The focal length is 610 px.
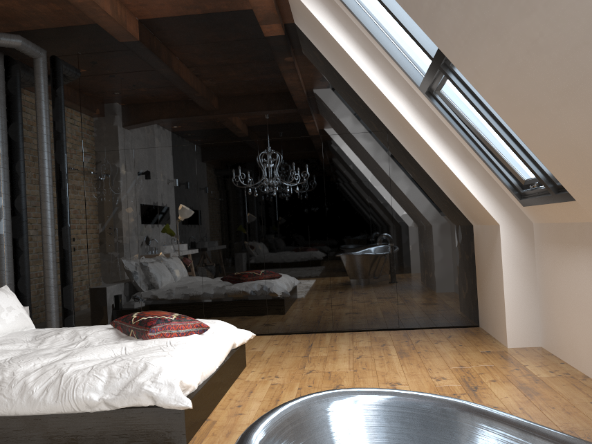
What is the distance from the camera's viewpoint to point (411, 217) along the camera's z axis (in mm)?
6164

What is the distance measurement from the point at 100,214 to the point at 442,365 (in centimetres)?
386

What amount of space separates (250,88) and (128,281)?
2.39 metres

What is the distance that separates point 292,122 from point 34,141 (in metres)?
2.78

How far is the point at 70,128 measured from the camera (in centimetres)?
649

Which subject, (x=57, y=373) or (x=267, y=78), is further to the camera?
(x=267, y=78)

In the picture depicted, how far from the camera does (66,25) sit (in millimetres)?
6487

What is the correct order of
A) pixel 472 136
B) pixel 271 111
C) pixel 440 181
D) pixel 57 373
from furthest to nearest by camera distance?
pixel 271 111 > pixel 440 181 > pixel 472 136 > pixel 57 373

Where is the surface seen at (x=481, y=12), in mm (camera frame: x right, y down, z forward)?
(721, -816, 2393)

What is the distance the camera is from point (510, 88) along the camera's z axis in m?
2.71

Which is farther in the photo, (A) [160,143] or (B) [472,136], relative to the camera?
(A) [160,143]

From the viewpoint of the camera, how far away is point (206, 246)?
6349 mm

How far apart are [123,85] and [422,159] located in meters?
3.20

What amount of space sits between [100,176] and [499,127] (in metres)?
4.20

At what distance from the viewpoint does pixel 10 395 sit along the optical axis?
3166 millimetres

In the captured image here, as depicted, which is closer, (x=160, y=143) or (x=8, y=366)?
(x=8, y=366)

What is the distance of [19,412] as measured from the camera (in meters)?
3.14

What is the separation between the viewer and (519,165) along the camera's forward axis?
4.50 metres

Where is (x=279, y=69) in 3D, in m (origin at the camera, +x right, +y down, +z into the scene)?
(-0.17, -1.57, 6.30)

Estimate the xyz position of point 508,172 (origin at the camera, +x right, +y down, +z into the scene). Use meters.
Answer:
(1.64, -0.38, 4.76)

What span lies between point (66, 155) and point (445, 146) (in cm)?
395

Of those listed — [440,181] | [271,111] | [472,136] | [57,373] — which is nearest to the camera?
[57,373]

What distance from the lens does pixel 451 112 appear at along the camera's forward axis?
4.75 meters
